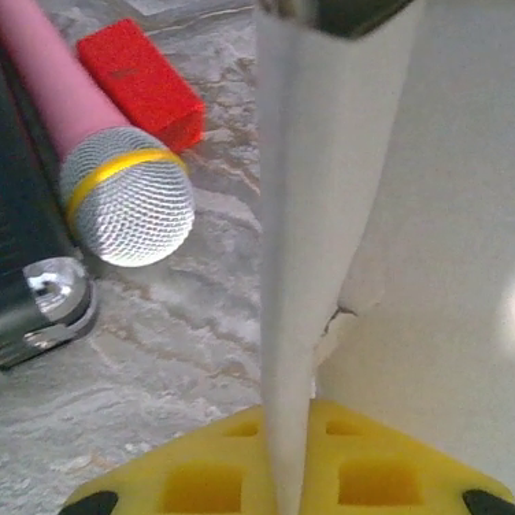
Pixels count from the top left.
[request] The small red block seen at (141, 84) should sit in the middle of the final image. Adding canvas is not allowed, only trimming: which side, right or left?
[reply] right
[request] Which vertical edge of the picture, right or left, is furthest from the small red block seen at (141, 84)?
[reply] right
